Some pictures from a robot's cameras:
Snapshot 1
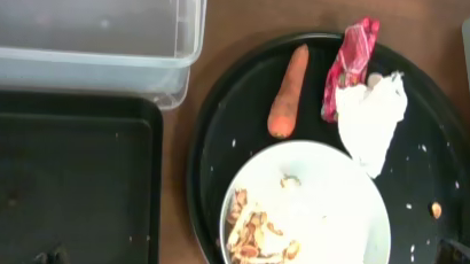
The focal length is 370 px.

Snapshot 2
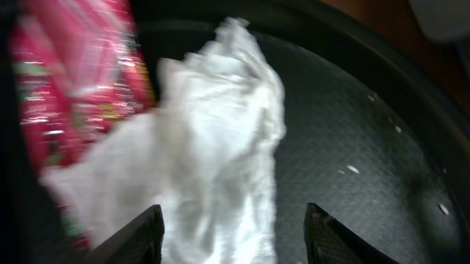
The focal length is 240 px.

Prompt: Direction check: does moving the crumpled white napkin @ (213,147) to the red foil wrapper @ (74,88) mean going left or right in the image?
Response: left

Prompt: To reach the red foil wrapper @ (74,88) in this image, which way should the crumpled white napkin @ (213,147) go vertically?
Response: up

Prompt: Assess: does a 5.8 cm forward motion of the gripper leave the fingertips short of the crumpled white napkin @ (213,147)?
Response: no

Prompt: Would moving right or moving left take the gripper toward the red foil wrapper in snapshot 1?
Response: right

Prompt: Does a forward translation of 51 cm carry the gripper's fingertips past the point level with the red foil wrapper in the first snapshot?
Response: yes

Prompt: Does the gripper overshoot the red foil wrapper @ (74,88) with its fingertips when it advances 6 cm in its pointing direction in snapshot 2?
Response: yes

